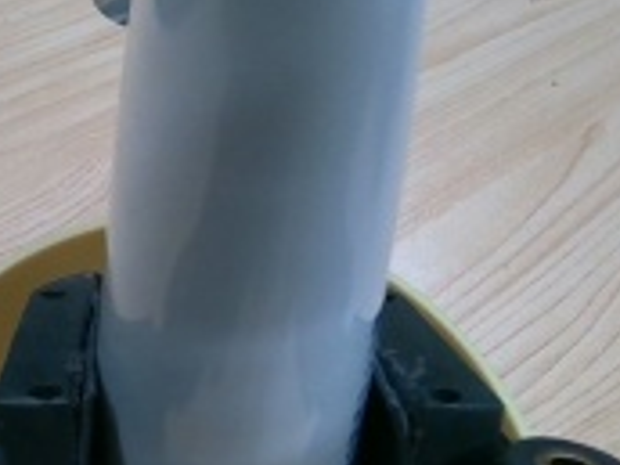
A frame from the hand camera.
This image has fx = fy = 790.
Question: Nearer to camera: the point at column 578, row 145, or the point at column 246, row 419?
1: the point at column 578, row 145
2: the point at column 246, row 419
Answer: 2: the point at column 246, row 419

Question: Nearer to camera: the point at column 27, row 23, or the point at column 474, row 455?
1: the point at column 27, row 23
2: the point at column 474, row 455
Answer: 2: the point at column 474, row 455

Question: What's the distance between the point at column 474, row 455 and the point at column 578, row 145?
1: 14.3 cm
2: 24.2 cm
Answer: 2: 24.2 cm

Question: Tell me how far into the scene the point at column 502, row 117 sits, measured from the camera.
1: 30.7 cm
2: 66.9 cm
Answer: 1: 30.7 cm

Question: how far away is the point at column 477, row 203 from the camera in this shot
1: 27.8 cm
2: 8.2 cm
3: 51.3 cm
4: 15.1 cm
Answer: 1: 27.8 cm

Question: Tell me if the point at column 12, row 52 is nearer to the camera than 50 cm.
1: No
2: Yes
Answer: 2: Yes

